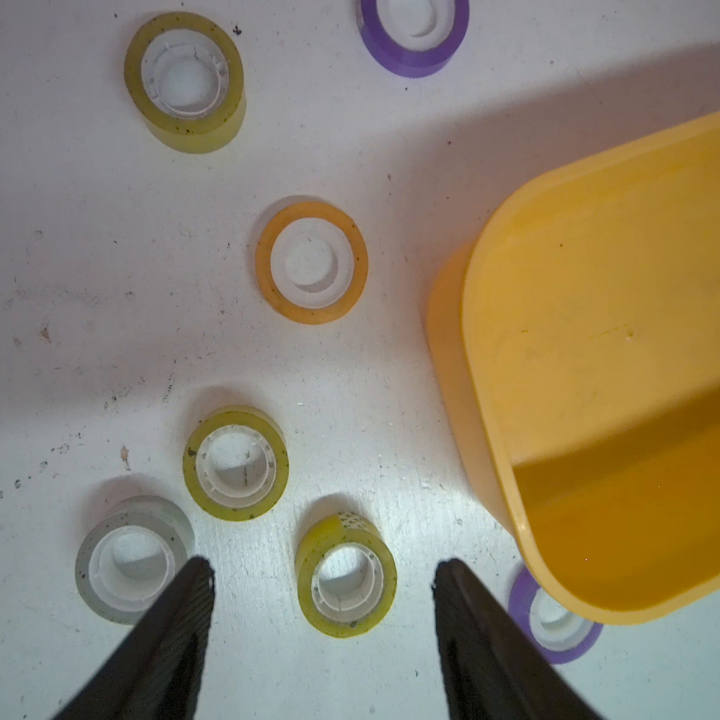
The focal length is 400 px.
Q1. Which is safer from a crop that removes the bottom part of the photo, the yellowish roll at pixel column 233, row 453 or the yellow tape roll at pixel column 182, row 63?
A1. The yellow tape roll

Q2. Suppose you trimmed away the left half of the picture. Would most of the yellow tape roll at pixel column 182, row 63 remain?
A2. No

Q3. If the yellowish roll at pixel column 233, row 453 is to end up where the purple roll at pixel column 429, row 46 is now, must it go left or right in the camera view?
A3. Right

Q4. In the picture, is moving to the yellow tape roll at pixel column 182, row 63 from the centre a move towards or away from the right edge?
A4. Away from

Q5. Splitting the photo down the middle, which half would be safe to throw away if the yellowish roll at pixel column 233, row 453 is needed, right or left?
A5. Right

